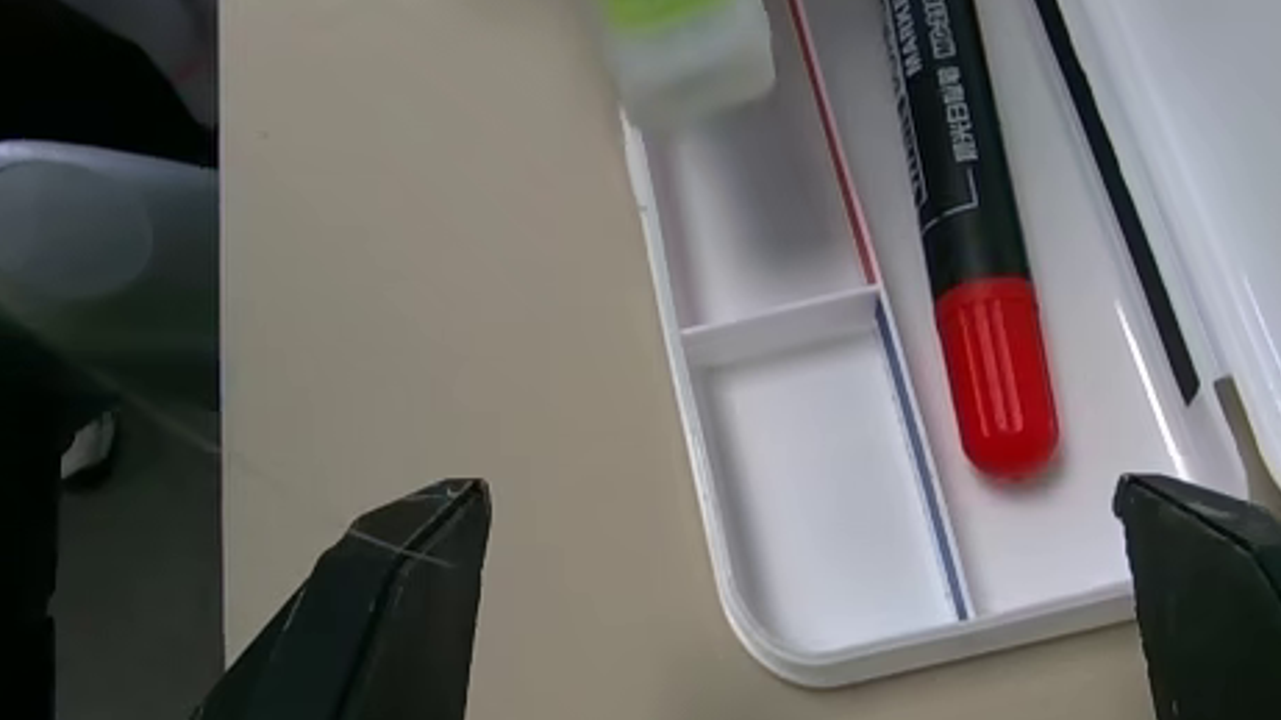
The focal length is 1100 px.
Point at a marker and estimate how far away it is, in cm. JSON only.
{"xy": [957, 165], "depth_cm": 19.5}
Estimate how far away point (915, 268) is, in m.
0.20
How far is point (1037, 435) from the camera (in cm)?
18.2
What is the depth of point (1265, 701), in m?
0.09
